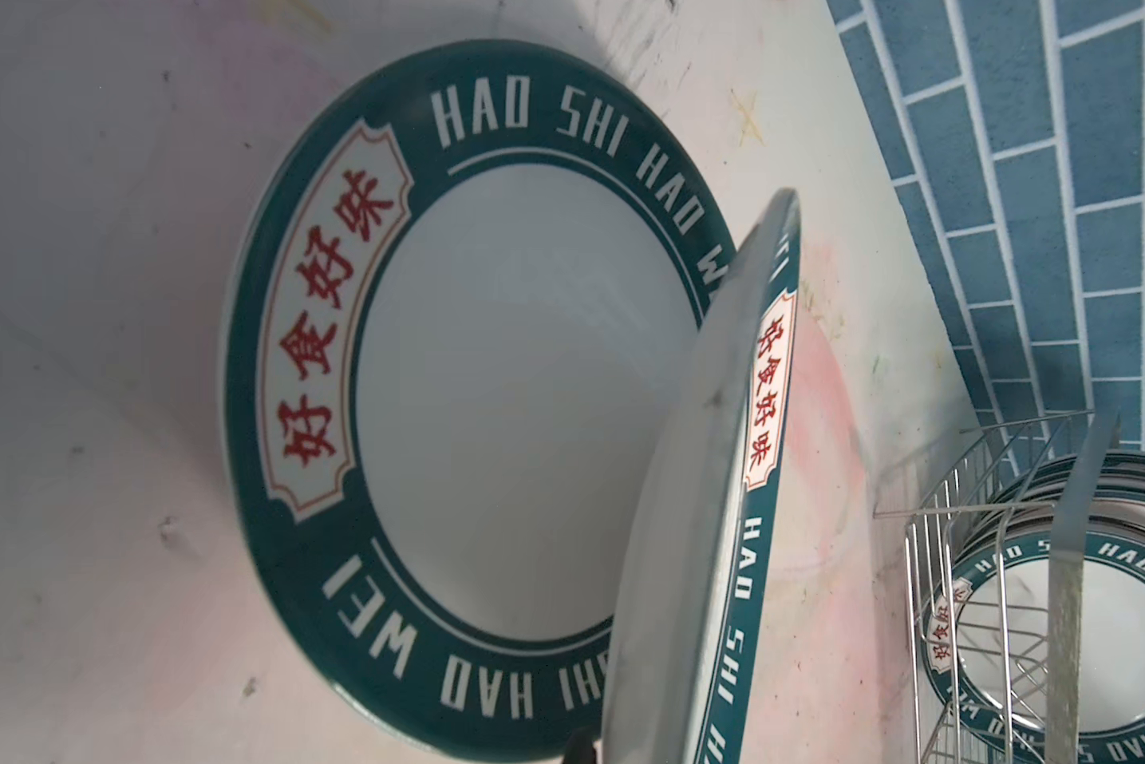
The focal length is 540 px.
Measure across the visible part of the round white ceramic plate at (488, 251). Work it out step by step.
Real size ≈ 14.8 cm
Opposite edges: (358, 706), (546, 49)
Size in pixels = √((546 − 358)² + (706 − 49)²) = 683 px
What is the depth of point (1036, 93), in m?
0.333
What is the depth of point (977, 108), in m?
0.353
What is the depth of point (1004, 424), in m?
0.645
